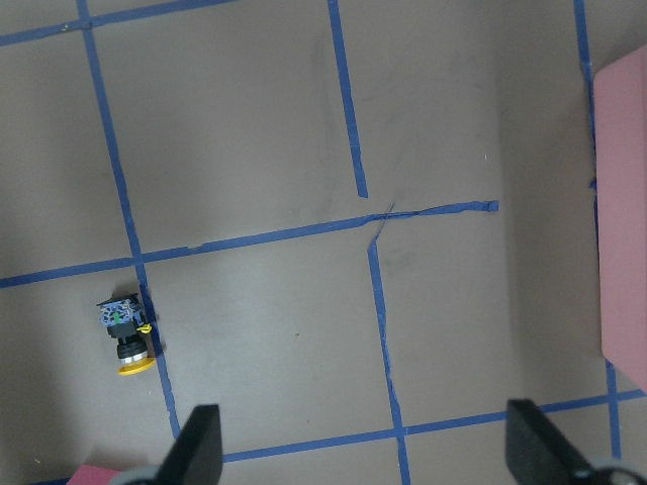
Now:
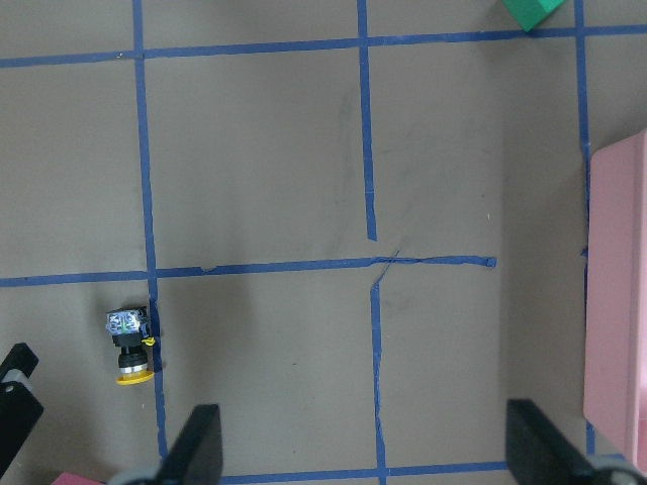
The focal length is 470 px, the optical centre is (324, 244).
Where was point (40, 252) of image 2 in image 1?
[20, 250]
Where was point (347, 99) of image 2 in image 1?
[319, 46]
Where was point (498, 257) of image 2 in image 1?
[500, 200]
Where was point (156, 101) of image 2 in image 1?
[112, 74]
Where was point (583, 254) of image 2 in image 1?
[592, 186]
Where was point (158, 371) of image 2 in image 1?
[159, 355]
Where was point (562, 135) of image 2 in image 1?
[560, 58]
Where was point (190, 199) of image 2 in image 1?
[165, 176]
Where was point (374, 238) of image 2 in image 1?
[365, 195]
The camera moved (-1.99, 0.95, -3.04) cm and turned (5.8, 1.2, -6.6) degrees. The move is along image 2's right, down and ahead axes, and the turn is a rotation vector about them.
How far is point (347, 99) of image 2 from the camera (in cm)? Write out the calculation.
In image 1: (319, 46)
Lens distortion: small
With the camera's turn undone = (319, 46) rotated by (-5.8, -1.2, 6.6) degrees = (329, 100)
Shift in x = 329 − 347 = -18 px
Pixels from centre = 329 − 324 = 5 px
Depth = (focal length × move right − pixels from centre × move ahead) / shift = (470 × (-1.99) − 5 × (-3.04)) / (-18) = (-935.3 − (-15.2)) / (-18) = -920.1 / (-18) = 51.1 cm
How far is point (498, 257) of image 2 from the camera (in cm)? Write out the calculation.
In image 1: (500, 200)
Lens distortion: small
With the camera's turn undone = (500, 200) rotated by (-5.8, -1.2, 6.6) degrees = (490, 267)
Shift in y = 267 − 257 = 10 px
Pixels from centre = 267 − 244 = 23 px
Depth = (focal length × move down − pixels from centre × move ahead) / shift = (470 × 0.95 − 23 × (-3.04)) / 10 = (446.5 − (-69.92)) / 10 = 516.42 / 10 = 51.6 cm
